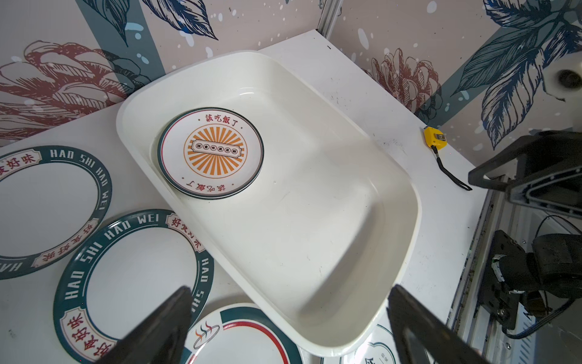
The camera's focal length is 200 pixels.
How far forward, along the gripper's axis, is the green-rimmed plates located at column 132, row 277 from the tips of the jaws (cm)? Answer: About 13.1 centimeters
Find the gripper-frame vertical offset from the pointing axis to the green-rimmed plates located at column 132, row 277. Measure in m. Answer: 0.153 meters down
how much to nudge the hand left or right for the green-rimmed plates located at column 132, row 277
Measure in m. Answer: 0.216 meters to the left
